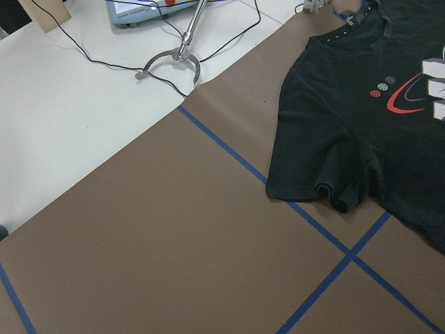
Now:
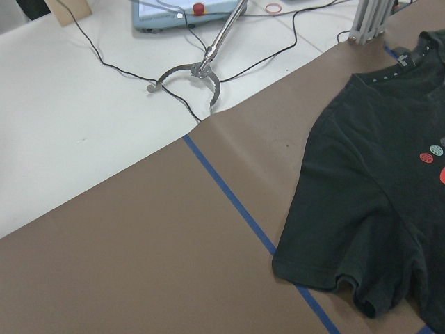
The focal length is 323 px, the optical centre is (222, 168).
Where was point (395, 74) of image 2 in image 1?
[345, 32]
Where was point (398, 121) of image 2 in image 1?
[350, 69]
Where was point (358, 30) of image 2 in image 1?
[310, 1]
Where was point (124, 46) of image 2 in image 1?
[107, 42]
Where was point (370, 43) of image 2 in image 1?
[321, 10]
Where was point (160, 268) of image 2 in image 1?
[178, 207]
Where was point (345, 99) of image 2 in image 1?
[306, 58]
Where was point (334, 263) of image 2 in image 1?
[312, 180]
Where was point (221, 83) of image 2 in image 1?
[200, 63]
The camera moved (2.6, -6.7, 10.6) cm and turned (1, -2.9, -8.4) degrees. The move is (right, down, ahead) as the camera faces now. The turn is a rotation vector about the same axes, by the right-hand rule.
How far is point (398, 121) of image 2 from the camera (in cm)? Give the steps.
In image 1: (350, 69)
Lens distortion: small
With the camera's turn undone = (350, 69) rotated by (-1, 2.9, 8.4) degrees = (382, 94)
Disparity in y = 94 − 121 = -27 px
Pixels from centre = 94 − 168 = -74 px
Depth = (focal length × move down − pixels from centre × move ahead) ÷ disparity = (323 × (-6.7) − (-74) × 10.6) ÷ (-27) = (-2164.1 − (-784.4)) ÷ (-27) = -1379.7 ÷ (-27) = 51.1 cm
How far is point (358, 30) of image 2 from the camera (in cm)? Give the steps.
In image 1: (310, 1)
Lens distortion: small
With the camera's turn undone = (310, 1) rotated by (-1, 2.9, 8.4) degrees = (350, 21)
Disparity in y = 21 − 30 = -9 px, too small to triangulate
Depth by eye ≈ 58.2 cm
